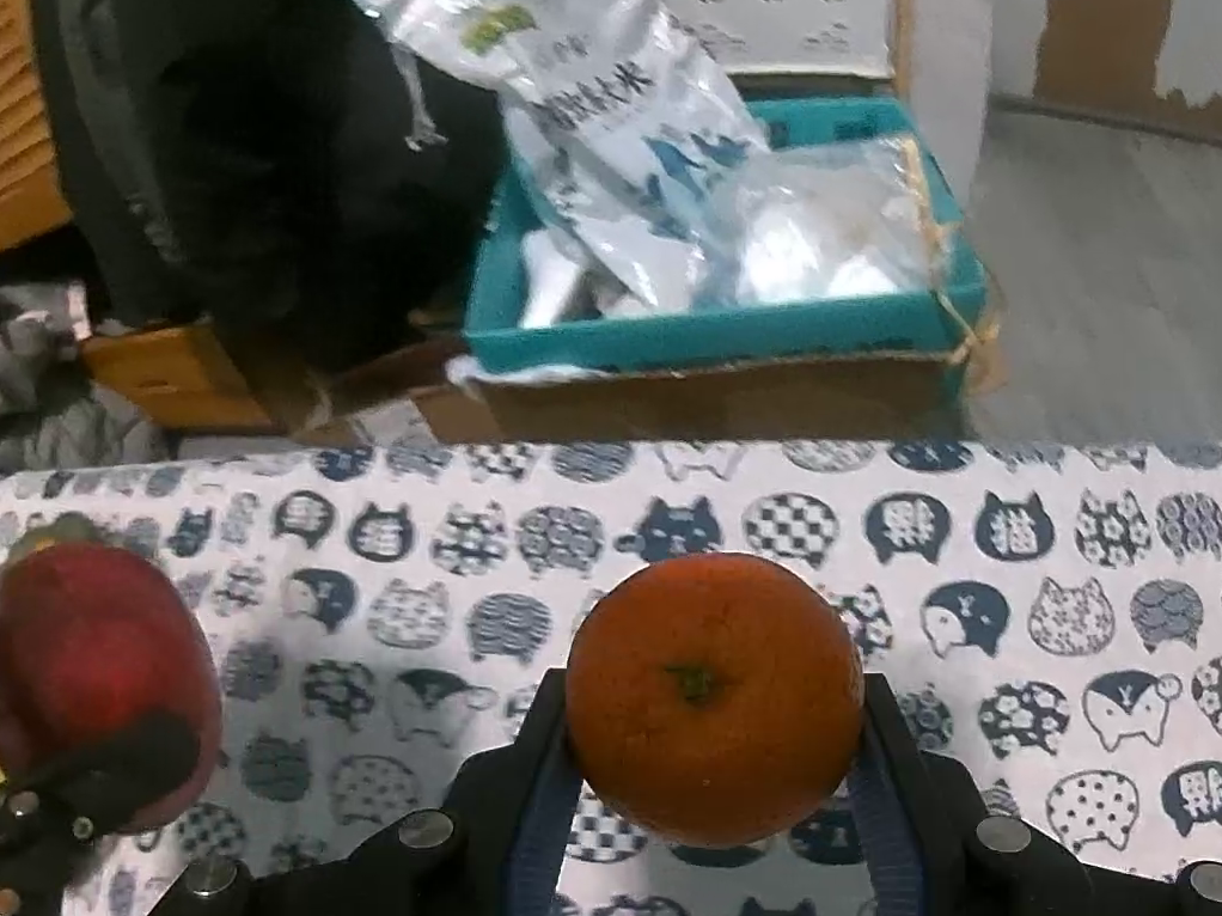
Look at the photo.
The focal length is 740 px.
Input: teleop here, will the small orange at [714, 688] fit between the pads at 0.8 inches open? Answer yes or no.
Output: No.
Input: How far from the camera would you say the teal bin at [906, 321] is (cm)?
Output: 46.1 centimeters.
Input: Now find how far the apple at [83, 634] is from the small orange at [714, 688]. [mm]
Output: 138 millimeters.
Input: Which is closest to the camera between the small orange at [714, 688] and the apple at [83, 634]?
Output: The small orange.
